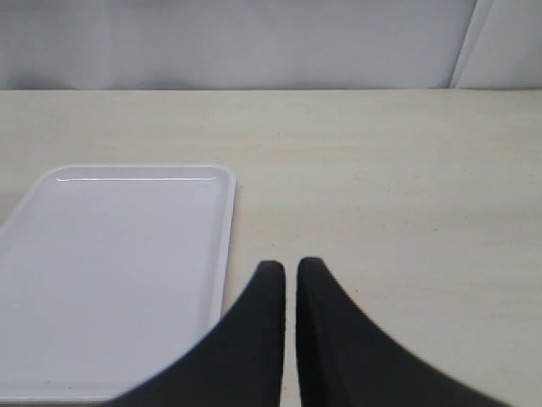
Question: please estimate depth for the point at (86,315)
Answer: 331 millimetres from the camera.

Question: Looking at this photo, what's the depth of the point at (479,49)?
Answer: Close to 587 millimetres.

Question: Estimate the extra distance from the camera to the point at (247,167) compared with the point at (231,265).
Answer: About 106 millimetres further away.

Question: Find the distance between the point at (171,351) and the camera.
Answer: Close to 308 millimetres.

Question: The point at (445,204) or the point at (437,264): which one is farther away from the camera?
Answer: My answer is the point at (445,204).

Question: Between the point at (437,264) and the point at (171,351), how far is it?
Answer: Straight line: 205 millimetres.

